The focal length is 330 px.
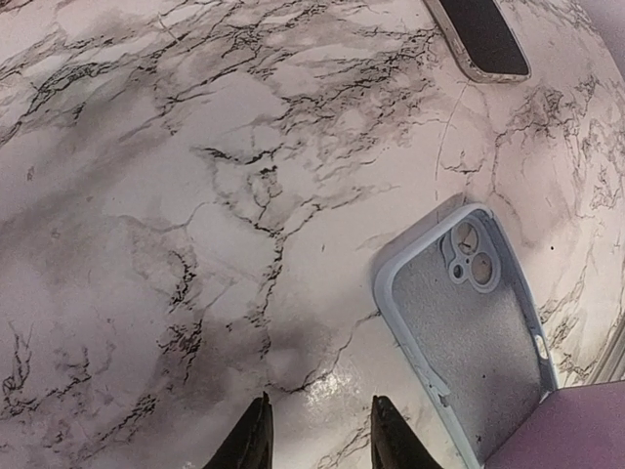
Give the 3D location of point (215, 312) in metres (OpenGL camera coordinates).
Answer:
(-0.037, -0.026, -0.114)

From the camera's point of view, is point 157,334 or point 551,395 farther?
point 551,395

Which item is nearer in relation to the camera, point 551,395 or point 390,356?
point 390,356

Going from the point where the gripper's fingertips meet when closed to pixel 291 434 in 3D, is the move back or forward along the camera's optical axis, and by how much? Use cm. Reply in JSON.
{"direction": "forward", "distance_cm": 2.4}

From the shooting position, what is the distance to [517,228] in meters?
0.17

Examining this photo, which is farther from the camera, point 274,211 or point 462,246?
point 462,246

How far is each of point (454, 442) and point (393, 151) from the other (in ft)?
0.49

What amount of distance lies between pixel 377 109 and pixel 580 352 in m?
0.23

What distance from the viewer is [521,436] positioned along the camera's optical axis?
145 millimetres

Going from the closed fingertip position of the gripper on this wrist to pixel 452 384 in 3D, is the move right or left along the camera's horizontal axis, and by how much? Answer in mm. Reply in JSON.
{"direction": "right", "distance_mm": 65}

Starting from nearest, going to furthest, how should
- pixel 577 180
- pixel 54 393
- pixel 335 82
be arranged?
pixel 54 393 → pixel 335 82 → pixel 577 180

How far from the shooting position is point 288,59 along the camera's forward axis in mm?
134

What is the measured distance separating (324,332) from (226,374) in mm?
41

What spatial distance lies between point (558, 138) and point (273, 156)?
0.713ft

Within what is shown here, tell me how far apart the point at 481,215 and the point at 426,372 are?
3.28 inches

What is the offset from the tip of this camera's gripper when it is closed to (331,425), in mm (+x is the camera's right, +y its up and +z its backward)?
(4, -23, -29)

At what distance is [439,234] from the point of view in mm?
147

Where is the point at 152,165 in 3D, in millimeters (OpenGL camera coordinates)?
(-62, 28, -111)

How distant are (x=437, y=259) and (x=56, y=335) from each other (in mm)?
164

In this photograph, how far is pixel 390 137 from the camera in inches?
5.71

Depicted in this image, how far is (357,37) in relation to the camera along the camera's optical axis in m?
0.15

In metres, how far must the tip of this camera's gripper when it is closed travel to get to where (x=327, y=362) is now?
0.03

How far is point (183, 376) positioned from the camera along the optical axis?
0.351 ft

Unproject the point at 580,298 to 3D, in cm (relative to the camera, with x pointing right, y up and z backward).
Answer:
(19.3, -4.2, -18.7)

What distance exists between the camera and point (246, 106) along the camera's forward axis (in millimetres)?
125

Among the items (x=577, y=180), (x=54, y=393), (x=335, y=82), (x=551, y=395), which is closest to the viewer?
(x=54, y=393)

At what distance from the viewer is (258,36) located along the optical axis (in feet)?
0.43
